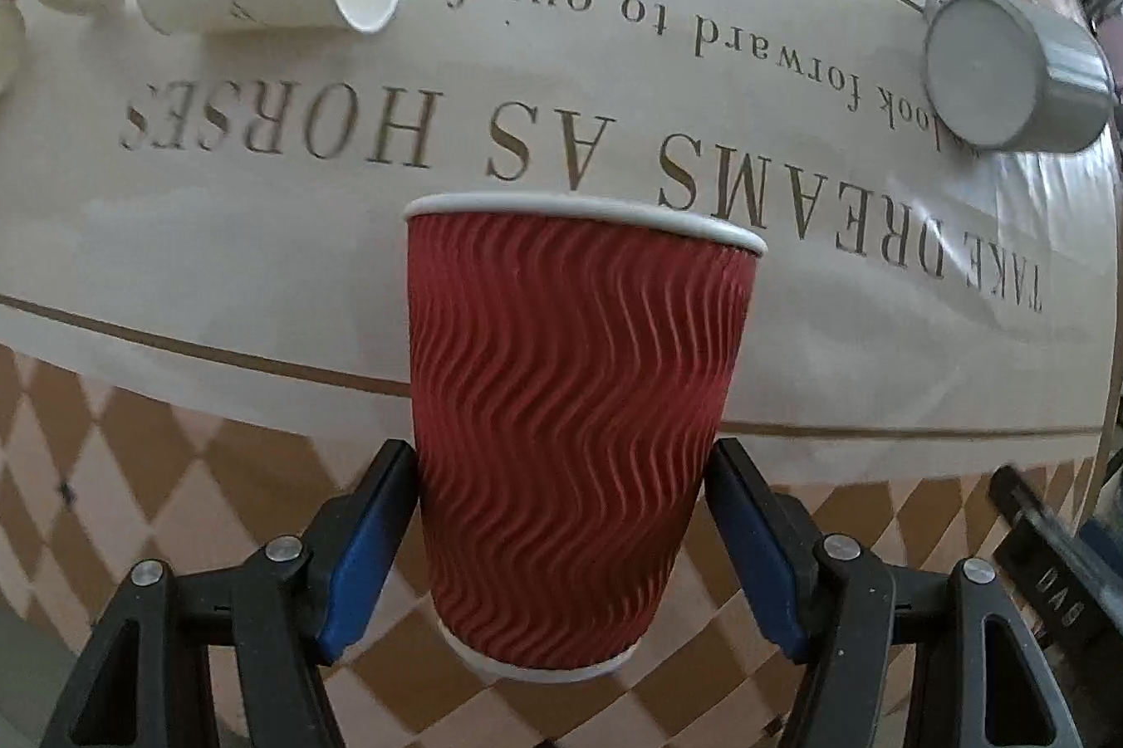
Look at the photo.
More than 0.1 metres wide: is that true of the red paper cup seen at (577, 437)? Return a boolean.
false
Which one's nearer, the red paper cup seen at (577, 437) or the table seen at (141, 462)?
red paper cup
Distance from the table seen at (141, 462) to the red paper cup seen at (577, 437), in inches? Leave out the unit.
7.5
